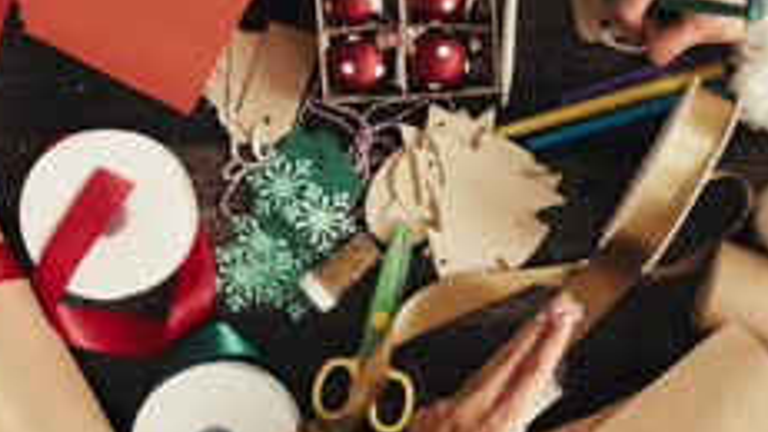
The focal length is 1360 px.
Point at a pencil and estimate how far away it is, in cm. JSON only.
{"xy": [610, 101], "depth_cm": 101.6}
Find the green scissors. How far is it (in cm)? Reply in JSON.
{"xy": [370, 340], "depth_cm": 101.1}
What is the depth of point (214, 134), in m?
1.037
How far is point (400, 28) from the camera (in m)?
0.993
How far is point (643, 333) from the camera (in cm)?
103.8
